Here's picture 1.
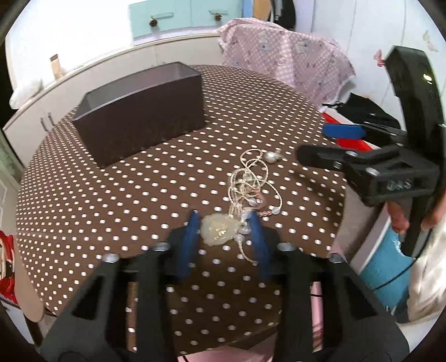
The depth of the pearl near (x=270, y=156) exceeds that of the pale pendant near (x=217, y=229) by 4.2 cm.
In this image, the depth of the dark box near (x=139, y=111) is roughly 14.5 cm.
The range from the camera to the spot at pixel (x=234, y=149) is 17.7 cm.
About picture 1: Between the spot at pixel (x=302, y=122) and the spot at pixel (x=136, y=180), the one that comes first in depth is the spot at pixel (x=136, y=180).
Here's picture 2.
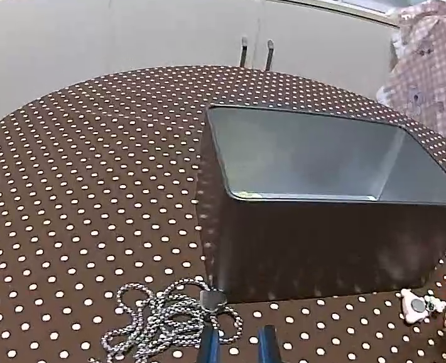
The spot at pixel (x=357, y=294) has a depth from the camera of 20.8 cm.
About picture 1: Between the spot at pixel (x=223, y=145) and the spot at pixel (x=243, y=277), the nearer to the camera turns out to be the spot at pixel (x=243, y=277).
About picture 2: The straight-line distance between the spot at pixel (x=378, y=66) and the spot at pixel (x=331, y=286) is 101.5 cm.
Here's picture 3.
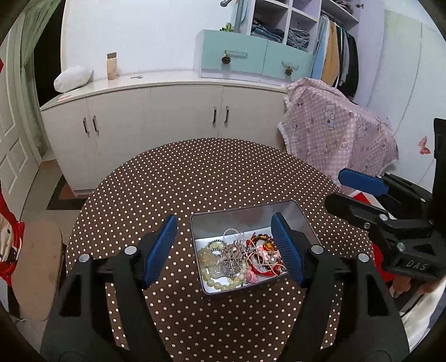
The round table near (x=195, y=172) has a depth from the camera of 34.0 cm.
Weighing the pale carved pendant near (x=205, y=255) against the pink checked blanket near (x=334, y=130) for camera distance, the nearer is the pale carved pendant.
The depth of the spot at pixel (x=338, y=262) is 6.2 cm.
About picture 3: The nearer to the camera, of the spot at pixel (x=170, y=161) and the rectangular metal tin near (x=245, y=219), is the rectangular metal tin near (x=245, y=219).
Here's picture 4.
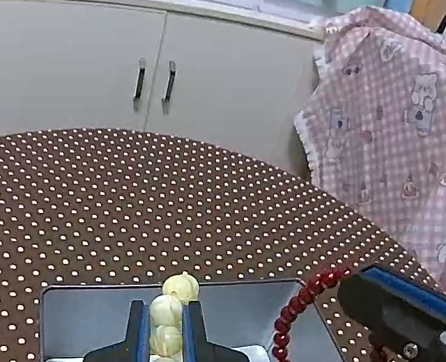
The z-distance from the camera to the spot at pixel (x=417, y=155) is 84.3 cm.
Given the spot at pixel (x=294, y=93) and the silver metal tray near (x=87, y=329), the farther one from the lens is the spot at pixel (x=294, y=93).
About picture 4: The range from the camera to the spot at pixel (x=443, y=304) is 13.1 cm.
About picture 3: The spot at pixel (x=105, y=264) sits 6.1 cm from the camera.
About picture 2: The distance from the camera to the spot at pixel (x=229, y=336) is 17.6 cm.
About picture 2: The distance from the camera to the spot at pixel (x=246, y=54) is 98.2 cm.
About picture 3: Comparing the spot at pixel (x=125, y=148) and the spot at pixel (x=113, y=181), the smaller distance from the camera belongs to the spot at pixel (x=113, y=181).
